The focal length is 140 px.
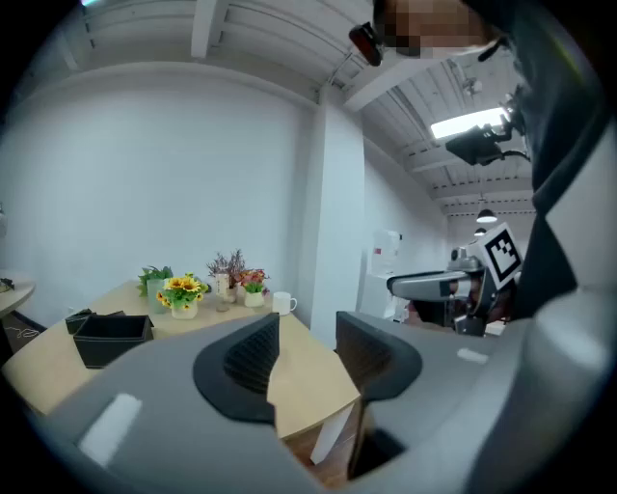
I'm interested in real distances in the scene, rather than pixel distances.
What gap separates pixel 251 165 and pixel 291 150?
1.392ft

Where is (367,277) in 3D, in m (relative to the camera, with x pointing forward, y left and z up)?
(1.490, -0.636, -0.364)

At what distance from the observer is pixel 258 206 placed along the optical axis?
1.082 meters

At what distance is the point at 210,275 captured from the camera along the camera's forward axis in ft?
2.091

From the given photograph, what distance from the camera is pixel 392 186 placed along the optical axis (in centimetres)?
213.4

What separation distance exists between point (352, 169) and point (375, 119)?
141.3 centimetres

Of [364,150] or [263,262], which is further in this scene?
[364,150]

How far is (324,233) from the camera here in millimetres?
1110

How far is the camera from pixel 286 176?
119.2cm

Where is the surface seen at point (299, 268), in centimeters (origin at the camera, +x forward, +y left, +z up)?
(126.6, 8.6, -22.0)

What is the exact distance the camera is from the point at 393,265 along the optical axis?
1.433m

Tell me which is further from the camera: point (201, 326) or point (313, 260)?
point (313, 260)

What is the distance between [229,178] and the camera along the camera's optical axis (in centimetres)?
94.8

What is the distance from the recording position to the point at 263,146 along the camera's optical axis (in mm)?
1059

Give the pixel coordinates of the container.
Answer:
[114, 337]

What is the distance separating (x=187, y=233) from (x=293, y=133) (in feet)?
4.131

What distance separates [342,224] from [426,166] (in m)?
2.412

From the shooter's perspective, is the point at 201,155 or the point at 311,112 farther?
the point at 311,112
